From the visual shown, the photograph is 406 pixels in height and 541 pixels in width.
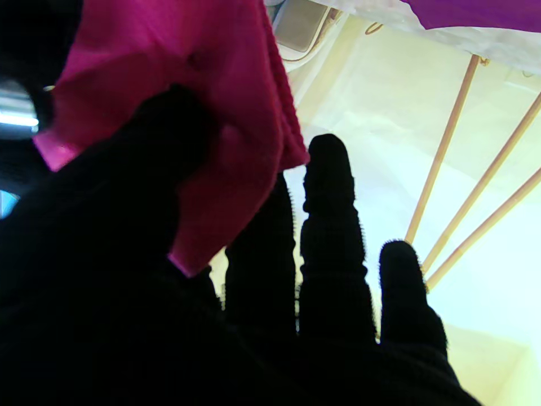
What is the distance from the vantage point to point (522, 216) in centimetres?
41.9

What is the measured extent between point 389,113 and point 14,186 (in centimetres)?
51.0

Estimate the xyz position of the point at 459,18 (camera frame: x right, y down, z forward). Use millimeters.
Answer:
(180, -176, 297)

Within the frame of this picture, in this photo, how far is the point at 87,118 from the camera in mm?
108

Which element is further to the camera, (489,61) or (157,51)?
(489,61)

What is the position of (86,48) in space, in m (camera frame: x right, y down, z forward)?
(-0.064, -0.054, 0.103)

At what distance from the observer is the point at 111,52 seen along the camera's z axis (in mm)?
103

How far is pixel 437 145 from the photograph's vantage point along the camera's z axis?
47.4 cm

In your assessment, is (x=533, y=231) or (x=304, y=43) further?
(x=304, y=43)

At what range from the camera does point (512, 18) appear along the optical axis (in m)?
0.258

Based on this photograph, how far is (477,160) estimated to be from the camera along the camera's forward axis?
44.8 centimetres

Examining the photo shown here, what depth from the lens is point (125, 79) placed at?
0.106 metres

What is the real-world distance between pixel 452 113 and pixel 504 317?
0.955ft

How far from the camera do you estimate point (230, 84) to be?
0.092 meters

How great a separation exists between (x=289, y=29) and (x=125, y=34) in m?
0.558

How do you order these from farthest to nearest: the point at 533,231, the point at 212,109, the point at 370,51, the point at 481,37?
1. the point at 370,51
2. the point at 533,231
3. the point at 481,37
4. the point at 212,109

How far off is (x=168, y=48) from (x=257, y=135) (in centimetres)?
4.1

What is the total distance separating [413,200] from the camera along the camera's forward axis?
1.597 ft

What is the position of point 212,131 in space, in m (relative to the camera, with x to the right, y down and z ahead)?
(-0.019, -0.024, 0.101)

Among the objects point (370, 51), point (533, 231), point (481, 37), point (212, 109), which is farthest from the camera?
point (370, 51)

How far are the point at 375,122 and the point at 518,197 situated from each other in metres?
0.223

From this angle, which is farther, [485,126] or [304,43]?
[304,43]

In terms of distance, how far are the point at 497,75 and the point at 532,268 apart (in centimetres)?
26.2
